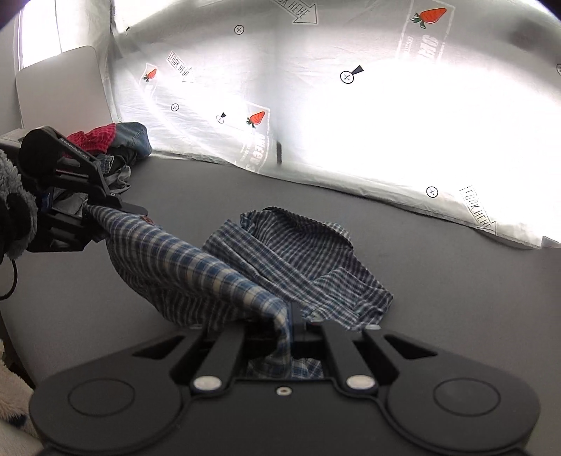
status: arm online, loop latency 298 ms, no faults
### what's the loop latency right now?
the loop latency is 298 ms.

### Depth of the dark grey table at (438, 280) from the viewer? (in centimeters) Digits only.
39.5

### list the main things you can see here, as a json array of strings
["checkered cloth", "dark grey table", "white printed sheet", "black gripper", "pile of dark and red fabric"]

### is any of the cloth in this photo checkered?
yes, it is

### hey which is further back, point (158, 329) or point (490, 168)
point (490, 168)

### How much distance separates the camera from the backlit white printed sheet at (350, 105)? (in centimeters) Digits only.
46.9

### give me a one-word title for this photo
laundry

